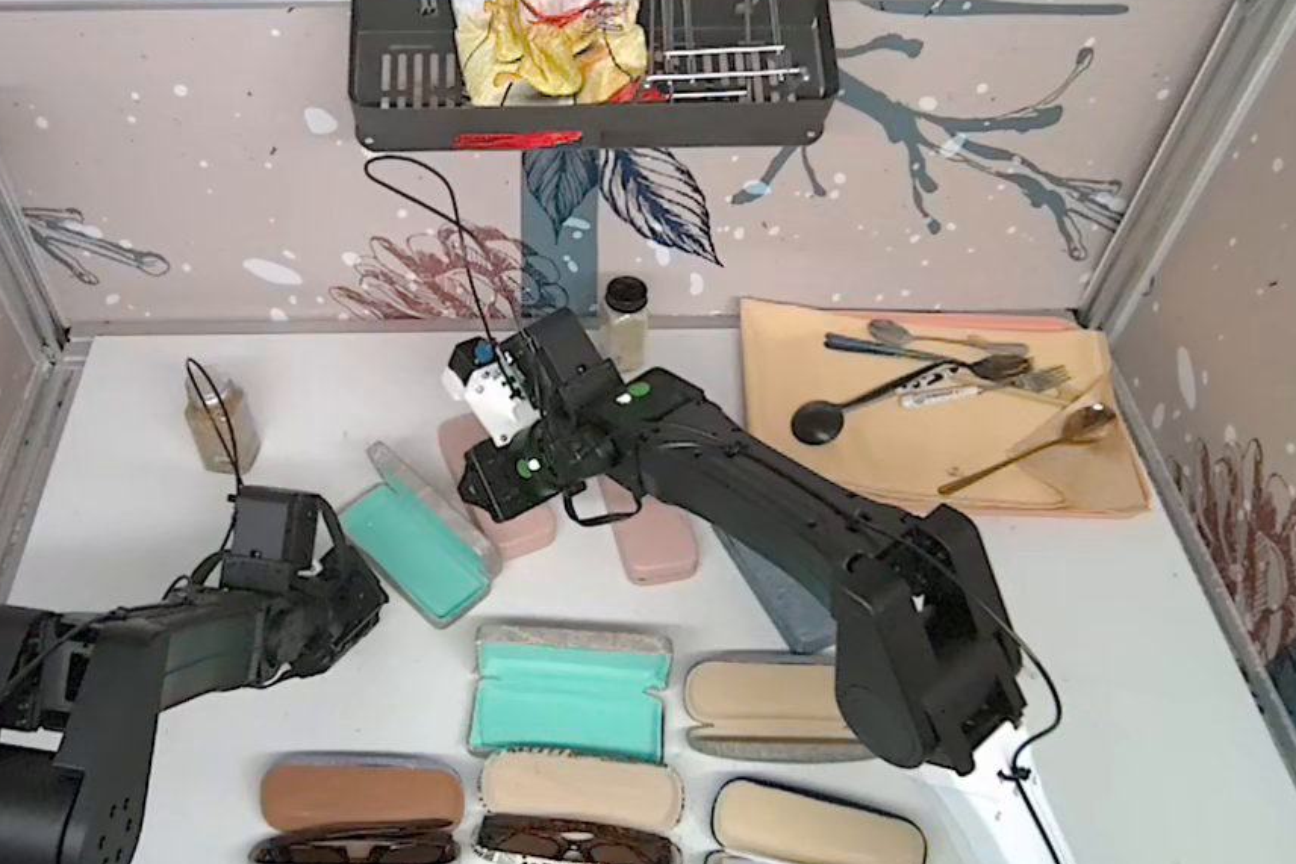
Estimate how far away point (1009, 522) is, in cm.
106.5
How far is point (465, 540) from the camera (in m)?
0.96
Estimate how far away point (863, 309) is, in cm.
123.3
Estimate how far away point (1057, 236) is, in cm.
122.7
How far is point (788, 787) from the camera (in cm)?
85.6
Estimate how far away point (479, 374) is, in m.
0.90
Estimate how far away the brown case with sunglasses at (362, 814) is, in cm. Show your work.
Physical span ~ 17.3 cm
Endpoints: (255, 814), (468, 814)
Apparent span = 468 - 255 = 213 px
Focal length ~ 1100 px
Depth = focal length * physical span / apparent span = 1100 * 17.3 / 213 = 89.3 cm
